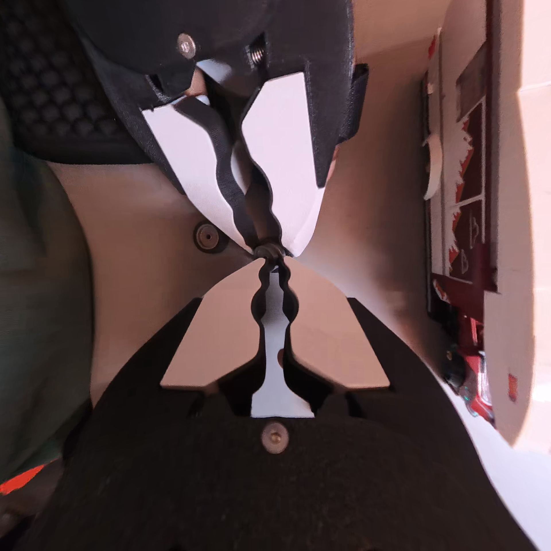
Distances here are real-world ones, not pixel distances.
how far is it the spot at (24, 464) to the spot at (487, 238)
About 0.352 m.

What distance separates the spot at (24, 464) from the camera?
About 0.195 m.

How far is the spot at (244, 316) located from the spot at (228, 362)?
About 0.020 m.

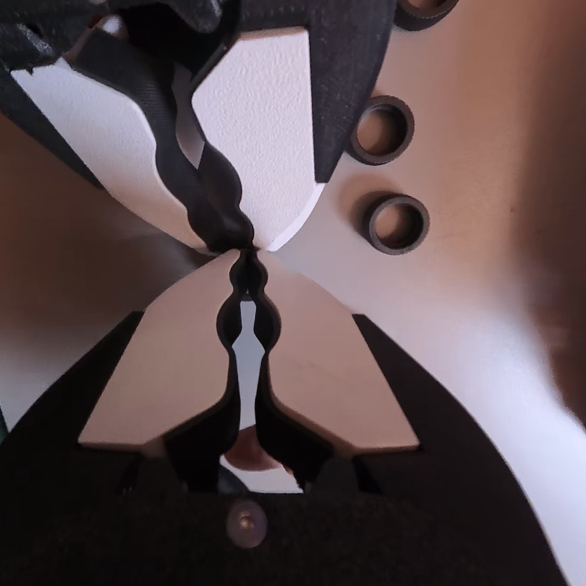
how far is it the spot at (401, 13) to the spot at (354, 201)
About 0.064 m.

What distance separates the spot at (354, 201) from the camera?
About 0.147 m.

How far is the spot at (53, 192) located from the spot at (331, 191)?
About 0.124 m.

